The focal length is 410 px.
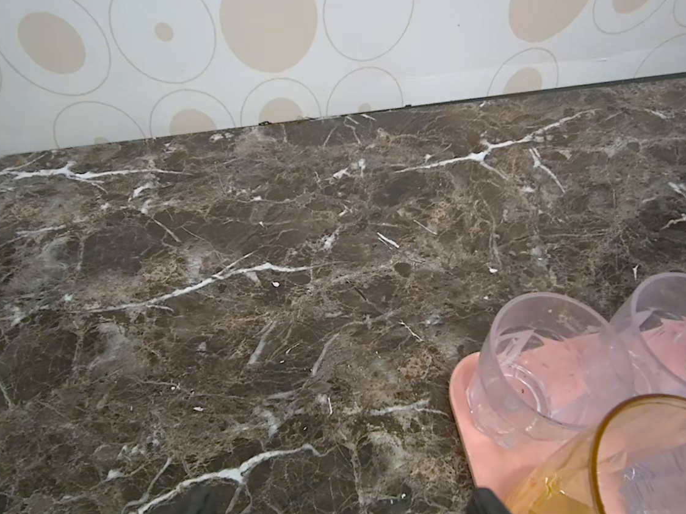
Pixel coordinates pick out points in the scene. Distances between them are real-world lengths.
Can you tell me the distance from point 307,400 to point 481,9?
0.462 metres

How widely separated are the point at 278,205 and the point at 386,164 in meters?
0.132

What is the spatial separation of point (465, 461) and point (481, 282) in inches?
6.05

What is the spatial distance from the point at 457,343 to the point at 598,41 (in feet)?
1.524

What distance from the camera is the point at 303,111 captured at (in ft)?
1.788

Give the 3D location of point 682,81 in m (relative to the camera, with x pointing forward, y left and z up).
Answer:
(0.575, -0.458, 0.220)

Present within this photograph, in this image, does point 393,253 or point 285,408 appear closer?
point 285,408

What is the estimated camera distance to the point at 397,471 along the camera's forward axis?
11.52 inches

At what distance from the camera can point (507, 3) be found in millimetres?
505

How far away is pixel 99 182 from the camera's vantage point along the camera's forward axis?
454 millimetres

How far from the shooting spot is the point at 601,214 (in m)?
0.436

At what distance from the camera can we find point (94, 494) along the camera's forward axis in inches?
11.02

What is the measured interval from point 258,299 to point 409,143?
0.255 meters

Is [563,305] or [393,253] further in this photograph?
[393,253]

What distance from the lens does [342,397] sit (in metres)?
0.322

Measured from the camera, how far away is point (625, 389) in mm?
239

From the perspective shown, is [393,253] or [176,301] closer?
[176,301]

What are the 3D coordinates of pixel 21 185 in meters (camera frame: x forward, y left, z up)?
(0.449, 0.352, 0.072)

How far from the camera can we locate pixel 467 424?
0.303 metres

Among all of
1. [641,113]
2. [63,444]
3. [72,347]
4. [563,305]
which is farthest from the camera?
[641,113]

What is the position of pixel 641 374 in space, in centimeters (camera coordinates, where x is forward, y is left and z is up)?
(25.9, -18.9, -7.1)

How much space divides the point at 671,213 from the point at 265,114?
473 mm

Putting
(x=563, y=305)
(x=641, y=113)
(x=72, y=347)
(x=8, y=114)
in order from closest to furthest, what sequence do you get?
1. (x=563, y=305)
2. (x=72, y=347)
3. (x=8, y=114)
4. (x=641, y=113)
